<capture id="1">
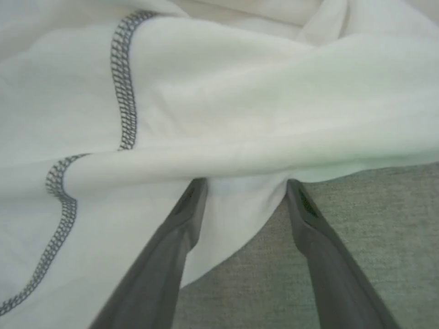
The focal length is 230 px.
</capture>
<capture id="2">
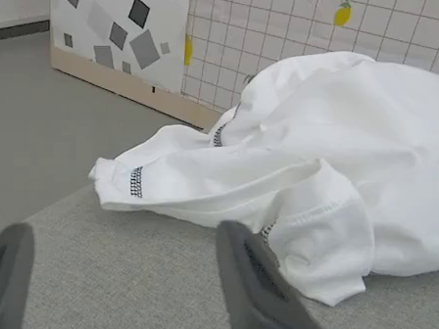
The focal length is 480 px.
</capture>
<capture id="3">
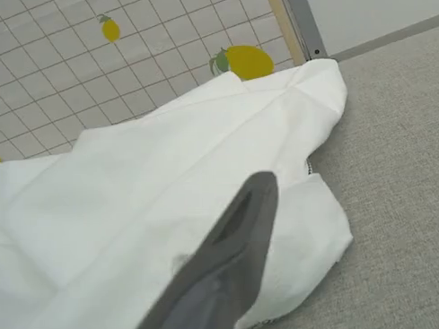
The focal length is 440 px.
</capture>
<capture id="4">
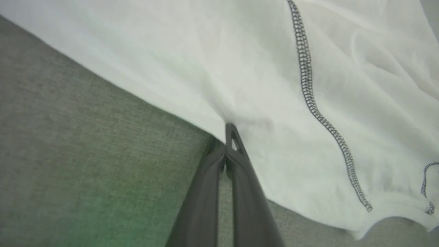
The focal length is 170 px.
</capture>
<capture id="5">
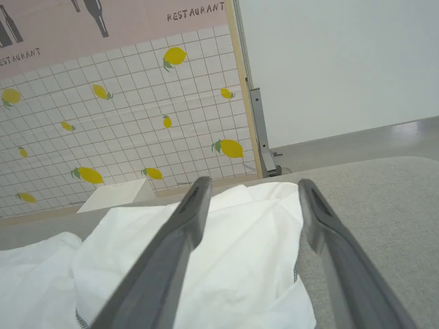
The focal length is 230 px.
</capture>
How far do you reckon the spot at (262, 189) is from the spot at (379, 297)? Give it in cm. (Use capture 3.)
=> 11.2
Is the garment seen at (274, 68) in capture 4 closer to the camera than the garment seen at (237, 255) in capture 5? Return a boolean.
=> true
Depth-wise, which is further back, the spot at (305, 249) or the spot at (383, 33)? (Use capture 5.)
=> spot at (383, 33)
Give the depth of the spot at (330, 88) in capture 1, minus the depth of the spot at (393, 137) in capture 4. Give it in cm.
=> -7.9
